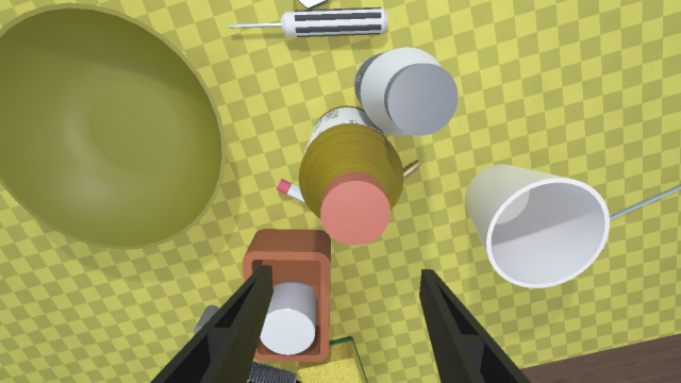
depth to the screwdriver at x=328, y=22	26cm
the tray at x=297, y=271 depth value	34cm
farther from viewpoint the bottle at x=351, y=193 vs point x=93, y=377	point x=93, y=377
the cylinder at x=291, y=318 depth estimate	30cm
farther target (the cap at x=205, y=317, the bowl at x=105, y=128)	the cap
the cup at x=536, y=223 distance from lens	30cm
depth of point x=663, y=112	30cm
